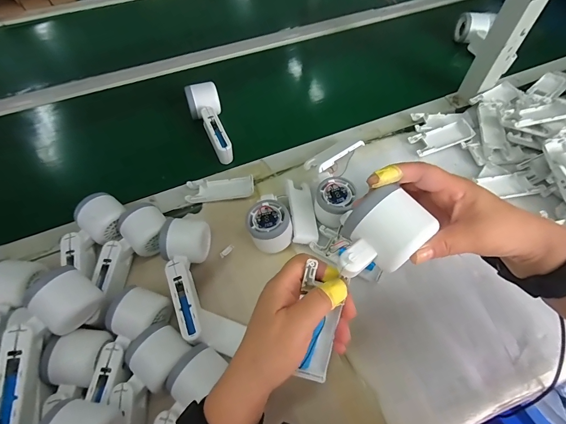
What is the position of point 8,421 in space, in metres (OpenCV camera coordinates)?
(-0.245, 0.187, 0.289)

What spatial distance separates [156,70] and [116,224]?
14.65 inches

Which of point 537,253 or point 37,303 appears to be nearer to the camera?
point 537,253

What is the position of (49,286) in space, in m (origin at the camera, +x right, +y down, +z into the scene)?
(-0.245, 0.078, 0.338)

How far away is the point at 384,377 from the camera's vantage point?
0.38 m

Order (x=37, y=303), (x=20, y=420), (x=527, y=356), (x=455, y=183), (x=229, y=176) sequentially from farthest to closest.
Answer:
(x=229, y=176)
(x=527, y=356)
(x=37, y=303)
(x=20, y=420)
(x=455, y=183)

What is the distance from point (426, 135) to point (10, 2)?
3.205ft

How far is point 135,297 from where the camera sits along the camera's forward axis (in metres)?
0.38

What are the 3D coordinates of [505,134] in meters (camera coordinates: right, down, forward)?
(0.372, -0.131, 0.545)

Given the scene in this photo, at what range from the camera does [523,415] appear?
0.41 meters

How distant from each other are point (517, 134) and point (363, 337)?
42.9cm

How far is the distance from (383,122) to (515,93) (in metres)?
0.24

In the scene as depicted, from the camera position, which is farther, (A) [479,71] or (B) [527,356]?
(A) [479,71]

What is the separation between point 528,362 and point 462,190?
274 millimetres

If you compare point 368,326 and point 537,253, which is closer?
point 537,253

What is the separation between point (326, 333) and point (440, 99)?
0.54m

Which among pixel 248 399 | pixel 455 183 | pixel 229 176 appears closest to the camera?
pixel 248 399

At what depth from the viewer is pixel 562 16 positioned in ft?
2.84

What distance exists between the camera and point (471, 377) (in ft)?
1.23

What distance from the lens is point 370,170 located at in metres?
0.53

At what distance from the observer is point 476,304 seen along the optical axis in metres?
0.42

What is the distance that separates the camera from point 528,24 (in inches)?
19.79

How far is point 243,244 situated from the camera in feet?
1.55
